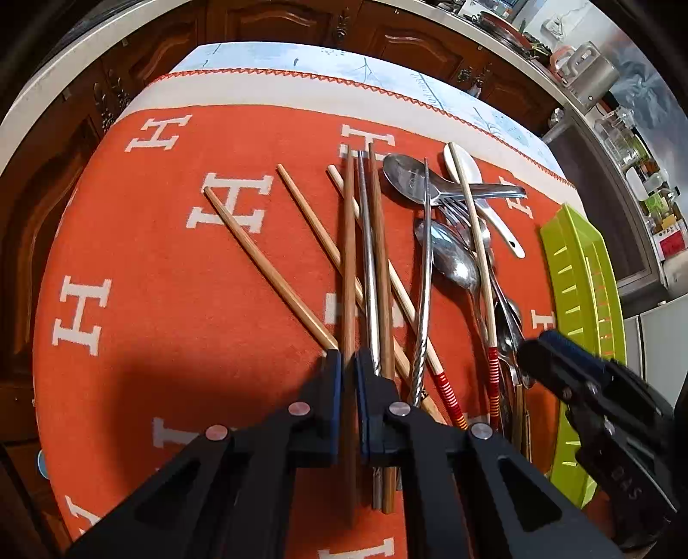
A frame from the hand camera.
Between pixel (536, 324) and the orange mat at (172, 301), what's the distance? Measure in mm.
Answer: 269
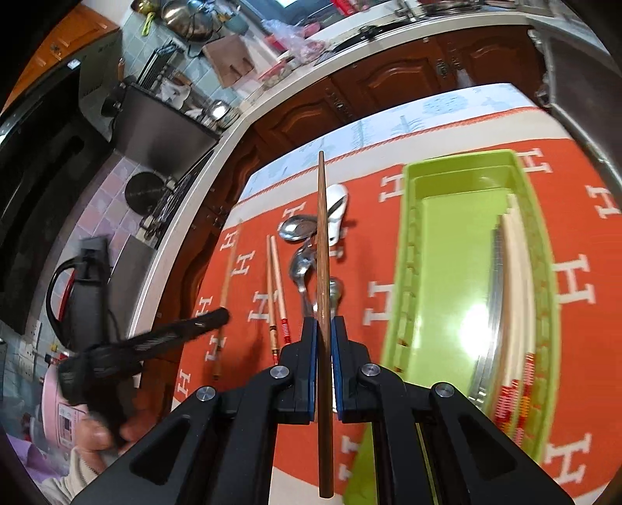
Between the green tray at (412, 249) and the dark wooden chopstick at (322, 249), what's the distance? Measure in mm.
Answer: 90
